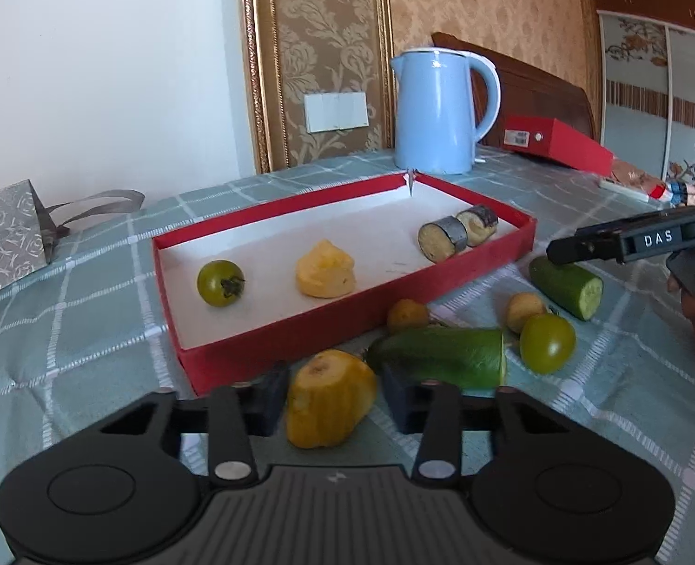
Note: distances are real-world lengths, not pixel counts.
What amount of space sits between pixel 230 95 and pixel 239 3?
218 mm

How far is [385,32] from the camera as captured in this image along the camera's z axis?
721 millimetres

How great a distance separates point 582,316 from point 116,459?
268 millimetres

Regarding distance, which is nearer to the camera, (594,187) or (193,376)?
(193,376)

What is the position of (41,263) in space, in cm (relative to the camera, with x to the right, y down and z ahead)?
(-37.3, -2.4, 30.2)

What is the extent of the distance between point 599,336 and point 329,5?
0.820m

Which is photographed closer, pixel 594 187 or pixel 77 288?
pixel 77 288

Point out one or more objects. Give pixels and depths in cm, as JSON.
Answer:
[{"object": "checked cloth", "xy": [84, 301], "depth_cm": 25.8}]

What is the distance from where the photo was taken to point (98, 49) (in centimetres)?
43.5

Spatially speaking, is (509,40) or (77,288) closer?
(77,288)

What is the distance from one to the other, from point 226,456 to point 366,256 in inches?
9.84

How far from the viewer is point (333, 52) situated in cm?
67.4

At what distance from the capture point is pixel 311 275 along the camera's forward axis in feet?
0.787

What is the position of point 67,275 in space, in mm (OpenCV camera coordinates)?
(-320, -9, 302)

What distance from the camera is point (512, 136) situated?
2.465 feet

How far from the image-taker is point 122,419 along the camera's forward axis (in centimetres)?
7.2

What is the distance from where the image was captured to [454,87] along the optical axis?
1.710 ft

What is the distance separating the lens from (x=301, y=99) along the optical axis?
0.679 m
